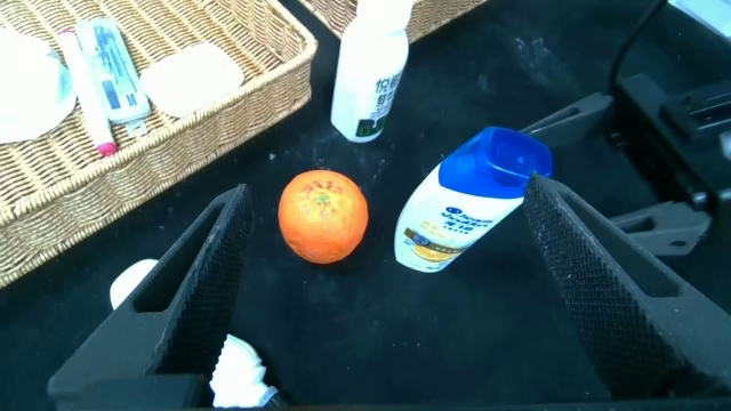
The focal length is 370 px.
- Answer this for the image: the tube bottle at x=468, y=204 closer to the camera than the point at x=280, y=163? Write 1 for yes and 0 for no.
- 1
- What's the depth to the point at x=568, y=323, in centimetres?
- 33.1 centimetres
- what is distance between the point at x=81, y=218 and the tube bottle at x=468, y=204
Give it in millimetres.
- 288 millimetres
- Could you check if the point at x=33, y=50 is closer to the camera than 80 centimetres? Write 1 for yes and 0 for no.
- 1
